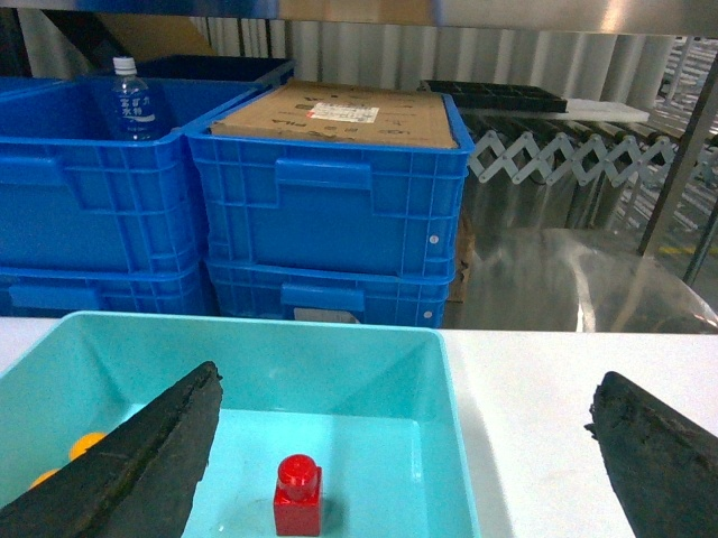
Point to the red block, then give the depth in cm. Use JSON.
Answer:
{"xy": [297, 499], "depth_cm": 29.6}

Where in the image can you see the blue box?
(258, 324)

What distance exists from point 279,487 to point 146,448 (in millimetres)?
256

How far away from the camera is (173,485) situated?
0.262 ft

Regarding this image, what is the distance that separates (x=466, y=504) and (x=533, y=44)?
1.974m

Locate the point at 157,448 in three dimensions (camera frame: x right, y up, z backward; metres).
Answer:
(-0.034, -0.028, -0.074)

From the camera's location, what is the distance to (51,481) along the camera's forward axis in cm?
6.5

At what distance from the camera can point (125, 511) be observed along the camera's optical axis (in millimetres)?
67

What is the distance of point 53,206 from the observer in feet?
1.589

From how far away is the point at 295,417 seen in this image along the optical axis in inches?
16.14

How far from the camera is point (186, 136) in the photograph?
18.90 inches

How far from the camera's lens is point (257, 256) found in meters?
0.548

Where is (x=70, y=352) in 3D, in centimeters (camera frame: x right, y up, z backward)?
(-24.3, -6.0, -36.7)

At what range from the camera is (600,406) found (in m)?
0.098

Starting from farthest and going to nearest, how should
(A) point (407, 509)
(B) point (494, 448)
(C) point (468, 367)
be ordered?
(C) point (468, 367) → (B) point (494, 448) → (A) point (407, 509)

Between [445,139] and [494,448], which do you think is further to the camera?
[445,139]

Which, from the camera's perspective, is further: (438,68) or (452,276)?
(438,68)

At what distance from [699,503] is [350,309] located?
487 millimetres

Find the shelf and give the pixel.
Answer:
(471, 12)

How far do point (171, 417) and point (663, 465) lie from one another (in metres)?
0.087
